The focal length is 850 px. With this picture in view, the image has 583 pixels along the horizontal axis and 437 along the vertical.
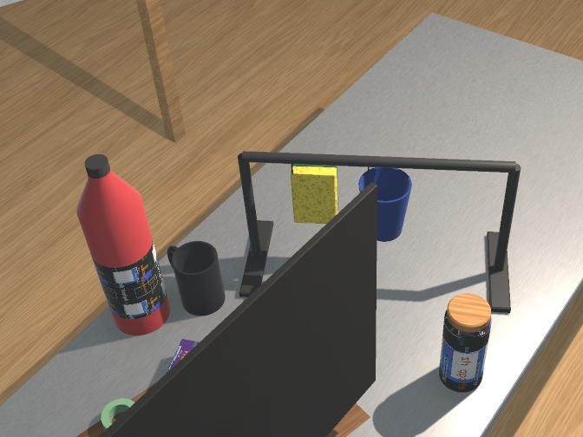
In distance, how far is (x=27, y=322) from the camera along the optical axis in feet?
6.916

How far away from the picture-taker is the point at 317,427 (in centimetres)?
102.7

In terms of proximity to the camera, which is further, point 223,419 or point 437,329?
point 437,329

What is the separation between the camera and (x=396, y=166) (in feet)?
3.901

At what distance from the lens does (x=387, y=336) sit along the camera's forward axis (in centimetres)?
125.6

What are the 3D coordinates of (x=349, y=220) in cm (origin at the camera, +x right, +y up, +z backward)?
(5.8, -0.2, -85.4)

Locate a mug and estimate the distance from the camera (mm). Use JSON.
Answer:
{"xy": [199, 286], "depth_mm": 1258}

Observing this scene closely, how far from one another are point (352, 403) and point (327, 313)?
0.228 meters

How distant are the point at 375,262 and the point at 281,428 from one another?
0.212 metres

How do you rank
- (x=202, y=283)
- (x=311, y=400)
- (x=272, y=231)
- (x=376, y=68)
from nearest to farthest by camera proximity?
(x=311, y=400), (x=202, y=283), (x=272, y=231), (x=376, y=68)

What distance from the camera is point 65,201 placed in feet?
7.907

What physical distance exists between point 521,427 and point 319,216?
826mm

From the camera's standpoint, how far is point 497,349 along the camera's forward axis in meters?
1.226

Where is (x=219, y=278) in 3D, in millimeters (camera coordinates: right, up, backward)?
(-108, -91, -1284)

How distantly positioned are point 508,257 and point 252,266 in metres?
0.408

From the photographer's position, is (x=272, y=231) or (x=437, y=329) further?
(x=272, y=231)

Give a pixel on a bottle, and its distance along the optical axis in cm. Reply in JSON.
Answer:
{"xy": [122, 250], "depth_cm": 115.7}

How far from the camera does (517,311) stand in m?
1.272

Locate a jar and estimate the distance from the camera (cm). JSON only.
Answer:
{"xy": [464, 342], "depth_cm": 109.3}

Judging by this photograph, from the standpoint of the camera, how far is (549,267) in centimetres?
132.9

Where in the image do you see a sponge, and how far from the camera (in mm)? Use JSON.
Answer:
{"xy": [314, 193], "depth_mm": 1256}
